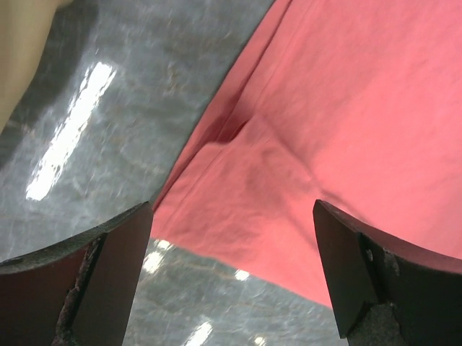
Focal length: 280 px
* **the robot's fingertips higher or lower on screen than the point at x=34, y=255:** higher
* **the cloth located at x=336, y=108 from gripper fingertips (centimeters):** 15.9
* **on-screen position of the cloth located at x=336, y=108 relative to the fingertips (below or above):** above
